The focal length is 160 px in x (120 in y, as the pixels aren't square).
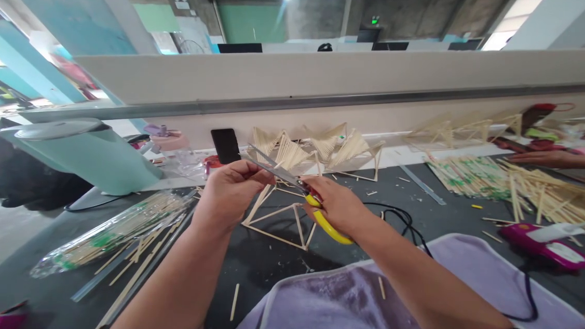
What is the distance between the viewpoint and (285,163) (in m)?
0.497

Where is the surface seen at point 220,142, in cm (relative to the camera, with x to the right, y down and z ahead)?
(-25.2, -10.2, 57.7)

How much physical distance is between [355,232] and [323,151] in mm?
426

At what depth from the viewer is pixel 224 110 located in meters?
0.478

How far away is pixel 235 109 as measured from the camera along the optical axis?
0.505 meters

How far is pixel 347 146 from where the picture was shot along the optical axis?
0.528 m

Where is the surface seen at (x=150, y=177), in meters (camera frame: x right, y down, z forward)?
(-0.434, 0.053, 0.503)

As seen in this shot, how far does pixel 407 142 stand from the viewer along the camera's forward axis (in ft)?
2.377

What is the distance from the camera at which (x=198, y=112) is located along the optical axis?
43.2 centimetres

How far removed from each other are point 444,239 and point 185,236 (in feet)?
1.605

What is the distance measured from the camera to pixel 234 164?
0.678 ft

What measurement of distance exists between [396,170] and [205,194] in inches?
23.48

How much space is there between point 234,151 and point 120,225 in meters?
0.372

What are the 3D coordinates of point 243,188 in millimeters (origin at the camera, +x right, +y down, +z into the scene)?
(-56, 36, 188)

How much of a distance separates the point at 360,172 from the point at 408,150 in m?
0.288

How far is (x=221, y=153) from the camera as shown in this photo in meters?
0.589

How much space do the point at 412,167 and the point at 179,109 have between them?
0.761m

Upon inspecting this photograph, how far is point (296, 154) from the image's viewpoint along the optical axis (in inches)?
19.91
